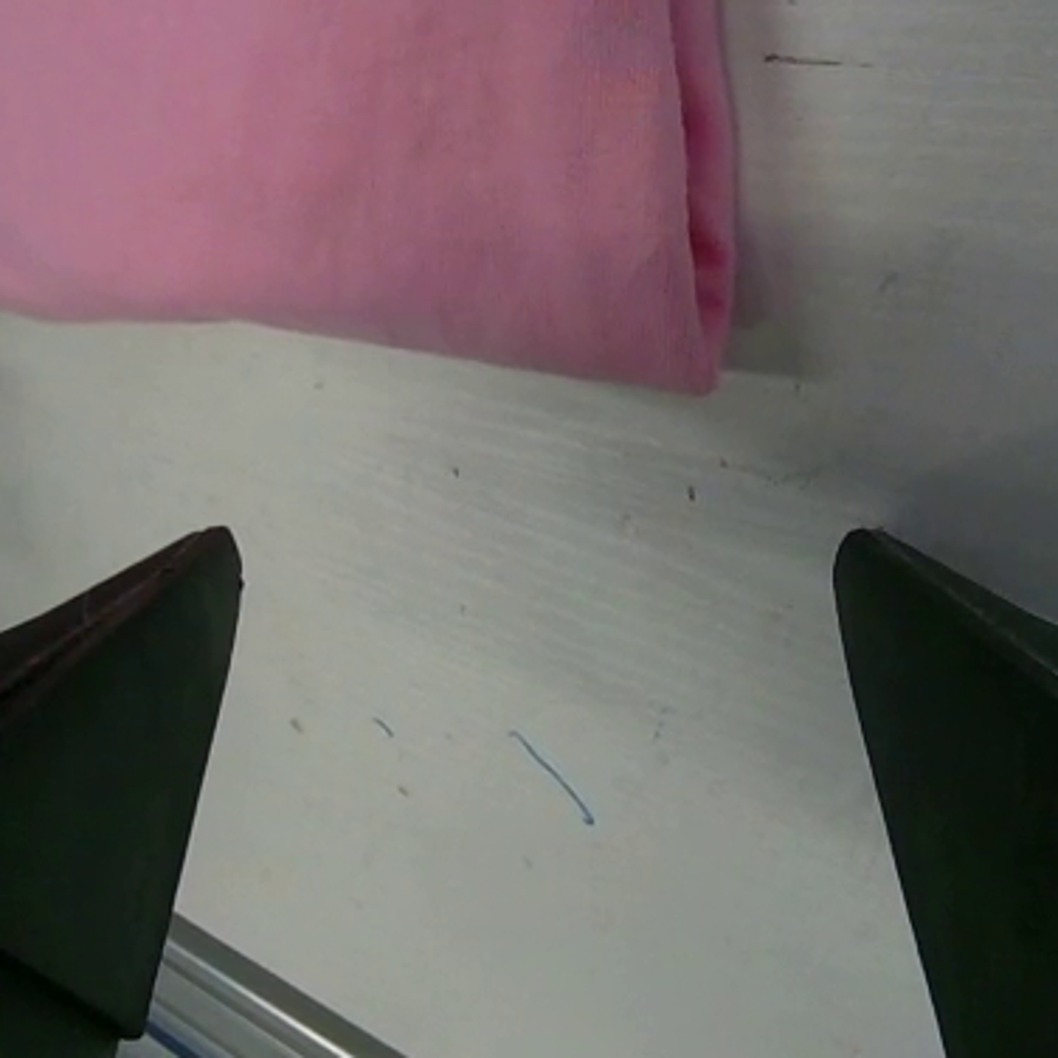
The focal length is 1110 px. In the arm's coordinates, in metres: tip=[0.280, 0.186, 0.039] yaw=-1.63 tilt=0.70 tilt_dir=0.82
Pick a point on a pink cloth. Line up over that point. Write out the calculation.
Pink cloth: pixel (282, 26)
Going straight down, the gripper lands at: (646, 464)
Offset right in the picture ~ -0.047 m
Offset up in the picture ~ 0.064 m
Picture right, in the arm's axes = (cos(yaw), sin(yaw)) = (cos(-1.63), sin(-1.63)) = (-0.059, -0.998)
Picture up, in the arm's axes = (-sin(yaw), cos(yaw)) = (0.998, -0.059)
Move = offset right * picture right + offset up * picture up = -0.047 * (-0.059, -0.998) + 0.064 * (0.998, -0.059) = (0.067, 0.043) m
Target = tip + move = (0.280, 0.186) + (0.067, 0.043) = (0.347, 0.229) m
Length of the move = sqrt(0.067**2 + 0.043**2) = 0.080 m
Lined up before the move (within 0.02 m)? 0.080 >= 0.02, so no
